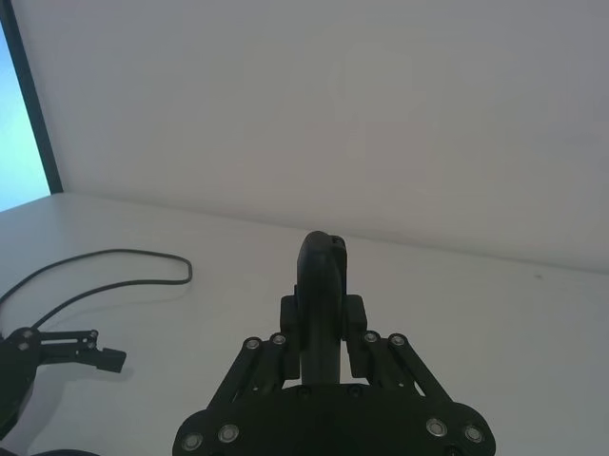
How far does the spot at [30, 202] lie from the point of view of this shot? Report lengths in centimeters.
69.0 cm.
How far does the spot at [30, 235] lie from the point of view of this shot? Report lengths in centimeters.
56.7 cm.
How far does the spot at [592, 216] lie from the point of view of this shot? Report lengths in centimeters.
47.3 cm.
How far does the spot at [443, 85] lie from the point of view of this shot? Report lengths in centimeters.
46.5 cm.
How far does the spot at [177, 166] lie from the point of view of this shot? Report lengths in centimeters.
64.0 cm.
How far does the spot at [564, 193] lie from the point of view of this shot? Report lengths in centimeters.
47.2 cm.
